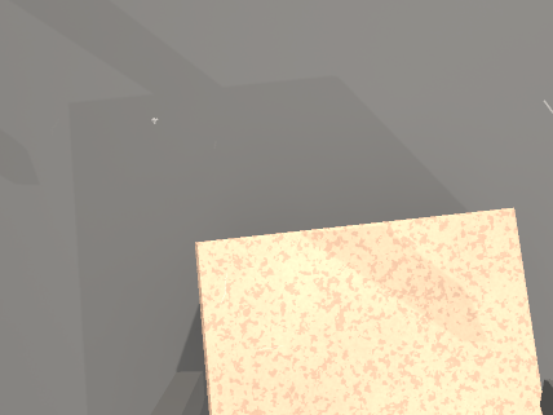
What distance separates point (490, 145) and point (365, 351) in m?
0.07

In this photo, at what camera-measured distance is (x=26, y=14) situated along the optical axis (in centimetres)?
15.8

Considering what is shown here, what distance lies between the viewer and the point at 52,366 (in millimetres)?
145

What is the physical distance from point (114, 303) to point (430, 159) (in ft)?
0.33

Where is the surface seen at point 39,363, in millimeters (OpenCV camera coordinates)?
(-67, 45, 145)

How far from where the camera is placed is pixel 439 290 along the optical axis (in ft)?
0.36

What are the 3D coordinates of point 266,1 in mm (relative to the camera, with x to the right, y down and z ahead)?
(-3, -63, 153)

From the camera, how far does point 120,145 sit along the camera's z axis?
151 millimetres

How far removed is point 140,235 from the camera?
0.15 meters

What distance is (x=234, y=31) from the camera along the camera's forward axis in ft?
0.50

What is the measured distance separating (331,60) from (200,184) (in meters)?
0.06

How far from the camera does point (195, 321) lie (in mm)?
143

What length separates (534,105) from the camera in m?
0.14
